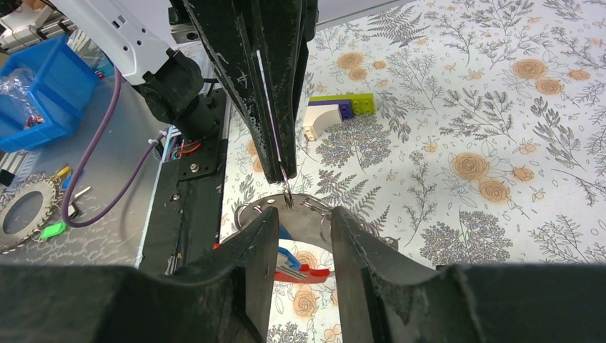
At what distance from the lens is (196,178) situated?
48.7cm

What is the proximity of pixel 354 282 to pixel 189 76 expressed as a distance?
0.446 m

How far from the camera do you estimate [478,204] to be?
346 mm

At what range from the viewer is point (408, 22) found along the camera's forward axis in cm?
54.8

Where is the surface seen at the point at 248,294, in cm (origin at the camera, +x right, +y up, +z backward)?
(-1.3, -2.8, -7.2)

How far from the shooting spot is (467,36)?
490mm

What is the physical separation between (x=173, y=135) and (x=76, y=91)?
323mm

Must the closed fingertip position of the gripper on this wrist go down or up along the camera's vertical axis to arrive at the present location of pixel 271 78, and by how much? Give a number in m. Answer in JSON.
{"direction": "up", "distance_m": 0.058}

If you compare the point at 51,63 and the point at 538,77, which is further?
the point at 51,63

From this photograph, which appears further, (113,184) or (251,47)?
(113,184)

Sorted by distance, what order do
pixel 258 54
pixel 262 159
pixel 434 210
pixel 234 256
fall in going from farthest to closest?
pixel 434 210 → pixel 262 159 → pixel 258 54 → pixel 234 256

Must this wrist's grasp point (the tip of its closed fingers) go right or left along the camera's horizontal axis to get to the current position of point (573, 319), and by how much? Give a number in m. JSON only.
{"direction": "right", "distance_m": 0.027}

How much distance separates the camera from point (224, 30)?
0.381 ft

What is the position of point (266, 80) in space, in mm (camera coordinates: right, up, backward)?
(-16, 39, -127)

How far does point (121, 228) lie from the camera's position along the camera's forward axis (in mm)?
480

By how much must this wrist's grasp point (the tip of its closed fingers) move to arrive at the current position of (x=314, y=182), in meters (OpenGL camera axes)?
(0.013, 0.008, -0.276)

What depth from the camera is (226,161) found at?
1.627 feet

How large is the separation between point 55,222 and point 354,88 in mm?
561

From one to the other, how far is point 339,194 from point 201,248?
0.663ft

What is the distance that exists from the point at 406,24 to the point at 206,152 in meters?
0.415

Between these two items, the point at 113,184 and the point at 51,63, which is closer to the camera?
the point at 113,184

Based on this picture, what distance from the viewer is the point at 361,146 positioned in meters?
0.434

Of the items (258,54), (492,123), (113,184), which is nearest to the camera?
(258,54)

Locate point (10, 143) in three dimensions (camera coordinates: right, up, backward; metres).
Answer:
(-0.619, 0.065, -0.640)

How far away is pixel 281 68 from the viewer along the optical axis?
125 millimetres

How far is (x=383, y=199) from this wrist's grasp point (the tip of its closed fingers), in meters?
0.253

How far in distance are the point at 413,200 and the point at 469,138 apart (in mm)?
112
